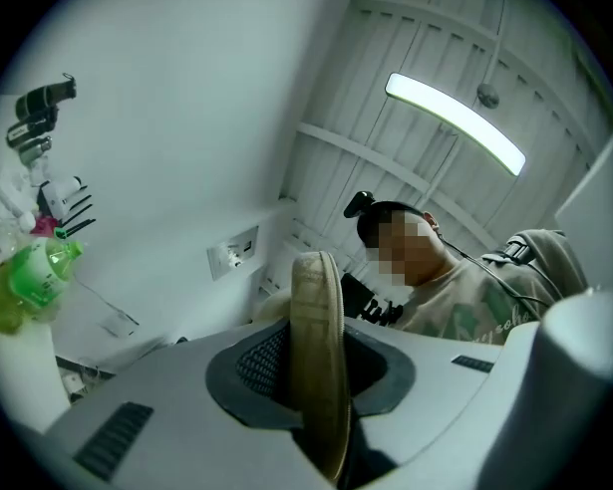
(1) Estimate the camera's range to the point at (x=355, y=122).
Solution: 1.22 meters
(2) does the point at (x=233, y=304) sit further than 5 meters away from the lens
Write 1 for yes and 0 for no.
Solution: 0
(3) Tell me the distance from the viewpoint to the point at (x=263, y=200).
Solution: 1.69 meters
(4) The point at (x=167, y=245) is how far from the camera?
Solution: 0.88 meters
